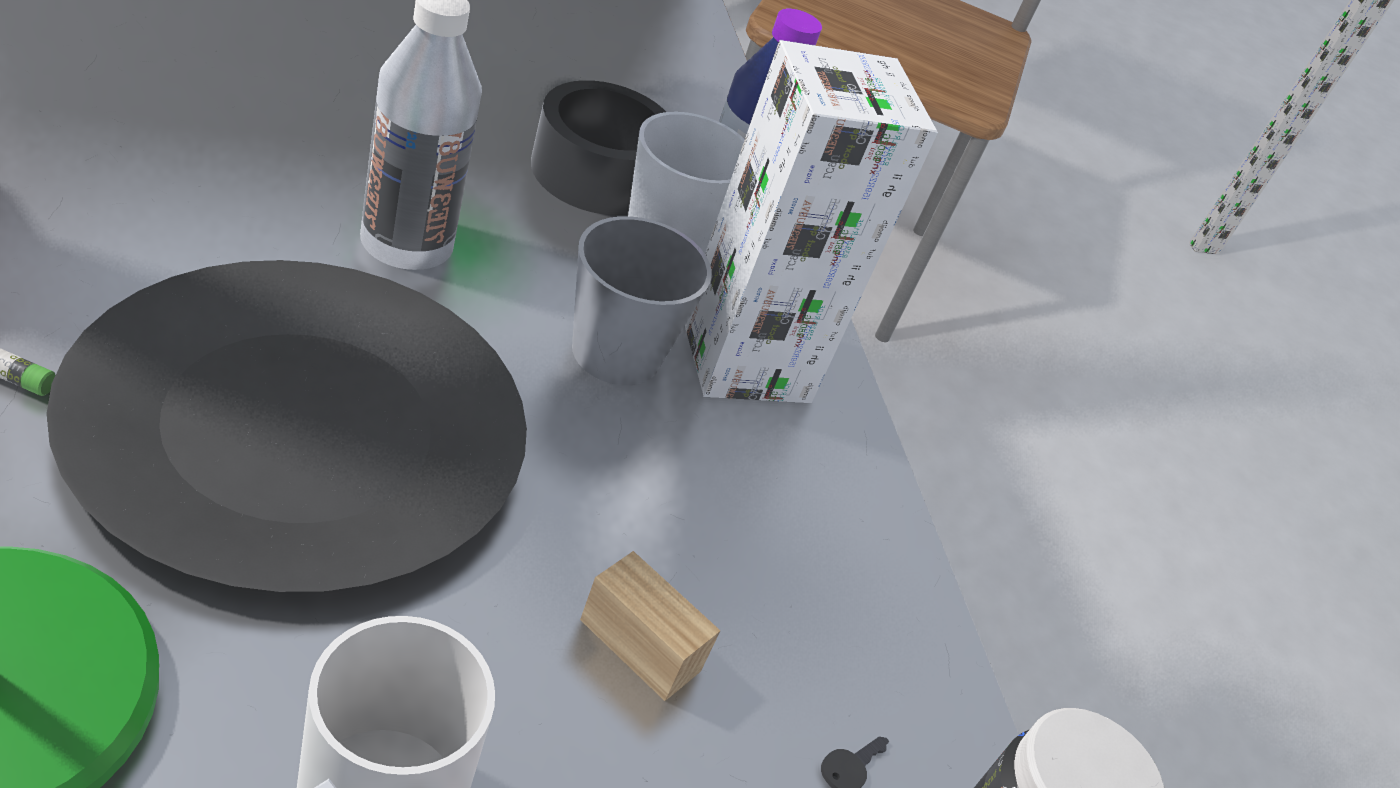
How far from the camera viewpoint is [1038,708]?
1.785 m

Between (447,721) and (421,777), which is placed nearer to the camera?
(421,777)

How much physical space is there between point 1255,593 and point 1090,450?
349 millimetres

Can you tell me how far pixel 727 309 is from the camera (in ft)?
2.534

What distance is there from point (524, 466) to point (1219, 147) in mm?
2974

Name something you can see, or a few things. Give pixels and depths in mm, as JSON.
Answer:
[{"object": "box", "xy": [805, 220], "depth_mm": 717}, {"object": "key", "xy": [850, 764], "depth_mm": 637}]

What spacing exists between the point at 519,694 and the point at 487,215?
0.376 meters

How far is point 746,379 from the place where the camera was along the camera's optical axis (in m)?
0.801

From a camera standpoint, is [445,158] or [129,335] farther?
[445,158]

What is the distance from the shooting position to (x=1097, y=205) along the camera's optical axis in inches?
112.73

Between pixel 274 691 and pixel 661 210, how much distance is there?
0.391 meters

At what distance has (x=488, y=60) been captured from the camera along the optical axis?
40.14 inches

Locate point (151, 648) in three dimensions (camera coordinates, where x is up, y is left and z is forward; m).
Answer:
(-0.112, 0.241, 0.566)

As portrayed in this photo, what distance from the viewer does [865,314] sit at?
2333 millimetres

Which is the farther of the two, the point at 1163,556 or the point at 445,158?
the point at 1163,556

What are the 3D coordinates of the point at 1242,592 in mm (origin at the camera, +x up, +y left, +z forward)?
(-320, -874, 2073)

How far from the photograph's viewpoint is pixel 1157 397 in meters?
2.398

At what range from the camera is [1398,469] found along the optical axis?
8.021 ft
